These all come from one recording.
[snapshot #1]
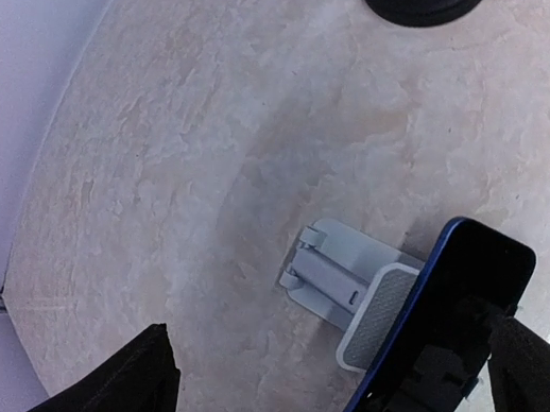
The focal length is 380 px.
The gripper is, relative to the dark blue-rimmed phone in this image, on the left.
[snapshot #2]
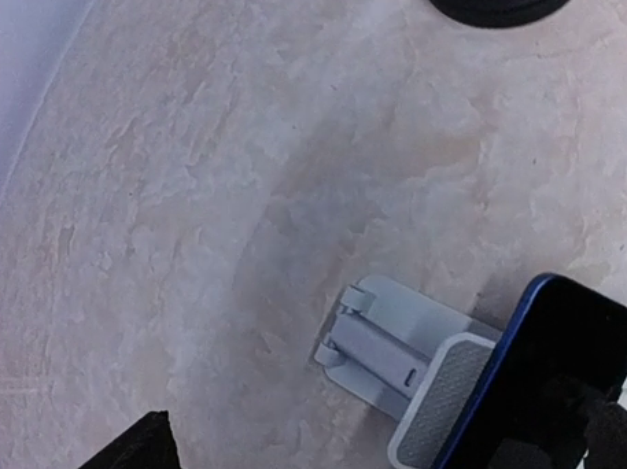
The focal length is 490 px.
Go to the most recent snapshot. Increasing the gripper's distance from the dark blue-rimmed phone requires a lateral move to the left.
